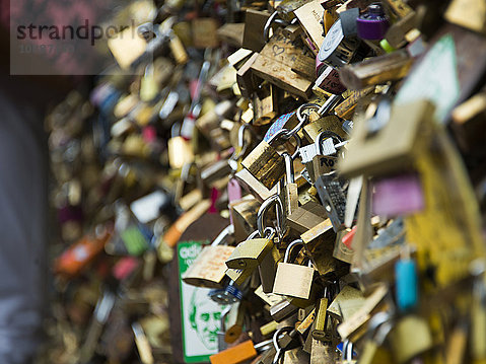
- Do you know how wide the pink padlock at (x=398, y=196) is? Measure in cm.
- It measures about 2.8 cm.
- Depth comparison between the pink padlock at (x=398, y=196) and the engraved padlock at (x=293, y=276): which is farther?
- The engraved padlock sits farther back.
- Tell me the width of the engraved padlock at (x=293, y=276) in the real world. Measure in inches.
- Around 1.1 in, I'd say.
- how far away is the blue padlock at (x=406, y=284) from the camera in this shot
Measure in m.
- Approximately 0.574 m.
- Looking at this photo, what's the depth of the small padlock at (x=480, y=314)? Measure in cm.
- Looks like 55.8 cm.
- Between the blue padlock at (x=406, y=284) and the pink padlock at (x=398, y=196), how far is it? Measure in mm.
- About 49 mm, straight-line.
